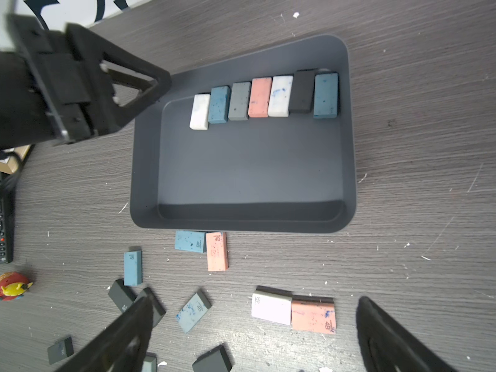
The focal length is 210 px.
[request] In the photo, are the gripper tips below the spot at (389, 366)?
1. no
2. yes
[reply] 1
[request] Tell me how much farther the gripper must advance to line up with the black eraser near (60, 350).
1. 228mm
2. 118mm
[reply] 2
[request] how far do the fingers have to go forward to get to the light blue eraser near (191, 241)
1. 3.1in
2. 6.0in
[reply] 2
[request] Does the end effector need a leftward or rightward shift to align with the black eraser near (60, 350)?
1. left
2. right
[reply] 1
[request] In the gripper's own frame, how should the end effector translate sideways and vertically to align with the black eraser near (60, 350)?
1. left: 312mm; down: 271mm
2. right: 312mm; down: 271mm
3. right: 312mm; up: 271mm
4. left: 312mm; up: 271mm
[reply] 1
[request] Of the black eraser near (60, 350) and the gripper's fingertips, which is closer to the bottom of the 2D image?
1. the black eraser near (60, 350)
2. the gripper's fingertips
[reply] 1
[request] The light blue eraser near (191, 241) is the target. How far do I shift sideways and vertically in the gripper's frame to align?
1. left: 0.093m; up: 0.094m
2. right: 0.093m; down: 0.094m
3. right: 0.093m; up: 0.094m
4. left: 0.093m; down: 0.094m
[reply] 4
